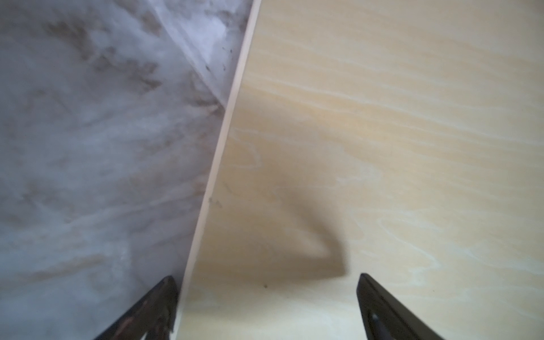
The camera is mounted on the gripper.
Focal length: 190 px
Which way, and how far, should the hand shift sideways to be centered on the large pale board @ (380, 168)?
The side offset from the fingertips to the large pale board works out to 0.060 meters to the right.
Quick check: fingertips to the large pale board, along the approach axis, how far?
The gripper's remaining advance to be level with the large pale board is 0.032 meters.
For the large pale board, give the up-or-down offset from the gripper's boresight in the wrist image.
From the hand camera's perspective, the large pale board is offset from the gripper centerline by 0.045 meters up.
